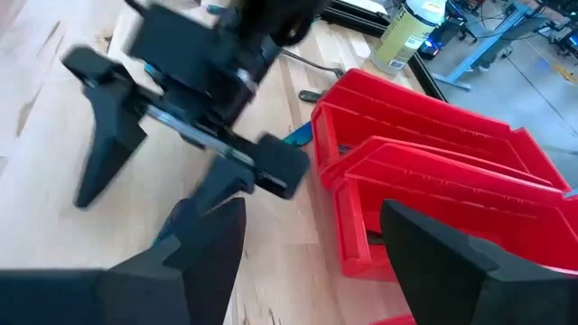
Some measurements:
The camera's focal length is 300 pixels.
[request] What is the forward (approach-axis) distance from the jaw tips to the red bins at 433,181?
[reply] About 176 millimeters
[request] Must the end effector translate rightward to align with the red bins at 433,181?
[reply] Yes
